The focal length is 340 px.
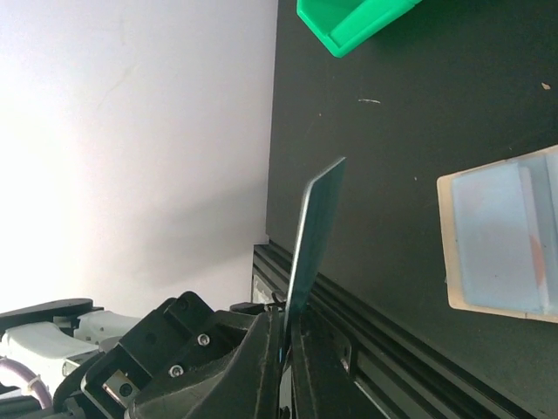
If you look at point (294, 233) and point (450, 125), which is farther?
point (294, 233)

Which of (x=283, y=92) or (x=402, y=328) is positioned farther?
(x=283, y=92)

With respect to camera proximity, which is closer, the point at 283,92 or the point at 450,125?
the point at 450,125

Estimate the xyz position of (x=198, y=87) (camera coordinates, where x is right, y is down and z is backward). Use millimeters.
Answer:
(-153, -244, -676)

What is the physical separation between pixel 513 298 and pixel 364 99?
0.253 metres

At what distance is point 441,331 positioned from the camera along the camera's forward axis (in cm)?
28.2

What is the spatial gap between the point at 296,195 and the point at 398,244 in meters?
0.251

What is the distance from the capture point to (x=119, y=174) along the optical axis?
0.650 meters

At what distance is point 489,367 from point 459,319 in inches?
1.47

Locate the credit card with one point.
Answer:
(314,227)

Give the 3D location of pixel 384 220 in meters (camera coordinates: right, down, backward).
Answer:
(0.113, 0.010, -0.351)

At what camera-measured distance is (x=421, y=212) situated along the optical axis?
30.4 centimetres

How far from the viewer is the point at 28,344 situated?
349 mm

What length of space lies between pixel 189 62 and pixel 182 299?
59.1cm

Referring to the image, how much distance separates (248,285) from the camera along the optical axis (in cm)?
77.9

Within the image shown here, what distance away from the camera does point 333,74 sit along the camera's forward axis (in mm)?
448

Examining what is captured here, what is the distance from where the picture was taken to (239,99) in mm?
707

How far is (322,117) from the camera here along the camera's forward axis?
47.9 centimetres
